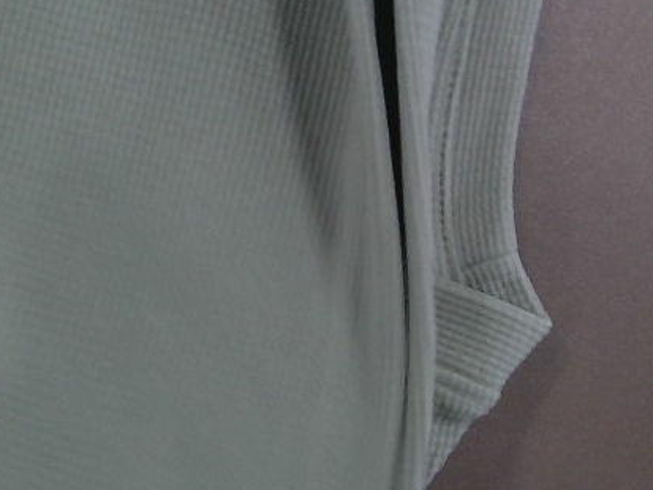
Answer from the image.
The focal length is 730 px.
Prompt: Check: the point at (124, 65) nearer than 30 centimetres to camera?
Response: Yes.

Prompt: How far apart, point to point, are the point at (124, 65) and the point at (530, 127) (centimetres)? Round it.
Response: Straight line: 9 centimetres.

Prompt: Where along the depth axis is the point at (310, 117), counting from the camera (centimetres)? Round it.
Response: About 17 centimetres from the camera.

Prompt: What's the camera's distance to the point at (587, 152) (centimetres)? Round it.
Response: The depth is 17 centimetres.

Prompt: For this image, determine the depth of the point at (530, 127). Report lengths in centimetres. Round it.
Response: That's 17 centimetres.

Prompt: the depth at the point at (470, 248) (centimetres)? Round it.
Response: 17 centimetres, roughly.

